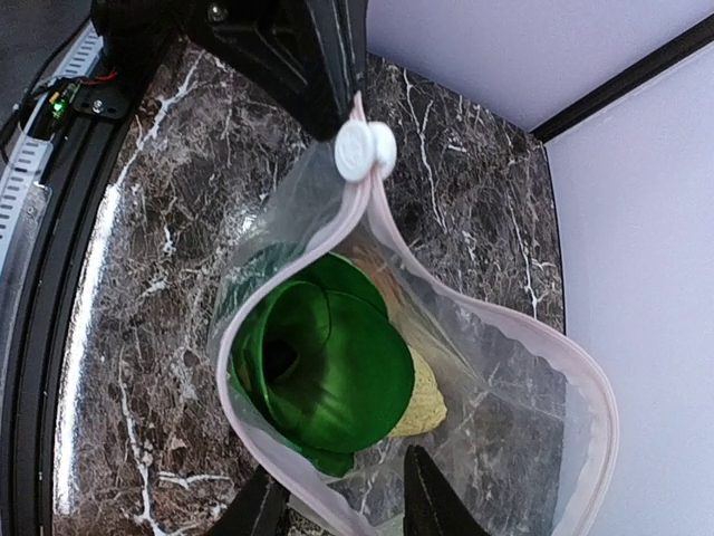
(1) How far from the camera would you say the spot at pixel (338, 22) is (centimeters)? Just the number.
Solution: 8.9
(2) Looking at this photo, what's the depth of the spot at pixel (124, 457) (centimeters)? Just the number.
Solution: 29.0
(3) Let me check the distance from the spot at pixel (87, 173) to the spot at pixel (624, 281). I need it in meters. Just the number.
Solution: 0.773
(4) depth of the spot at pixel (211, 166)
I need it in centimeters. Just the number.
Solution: 39.8
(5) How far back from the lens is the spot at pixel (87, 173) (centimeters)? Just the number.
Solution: 33.5
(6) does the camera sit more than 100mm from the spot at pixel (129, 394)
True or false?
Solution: True
